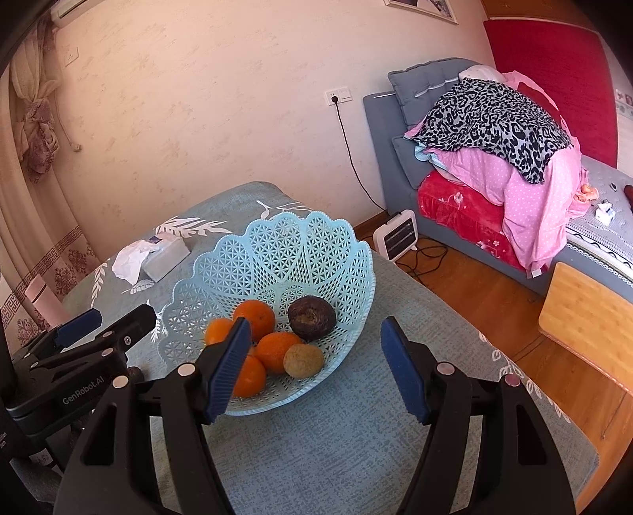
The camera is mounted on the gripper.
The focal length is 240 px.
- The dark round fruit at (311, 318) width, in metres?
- 0.039 m
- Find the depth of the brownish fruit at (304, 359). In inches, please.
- 6.0 in
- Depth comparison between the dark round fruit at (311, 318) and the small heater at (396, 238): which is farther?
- the small heater
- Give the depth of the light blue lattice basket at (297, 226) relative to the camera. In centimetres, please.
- 27.0 cm
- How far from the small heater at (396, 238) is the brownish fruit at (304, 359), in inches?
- 48.5 in
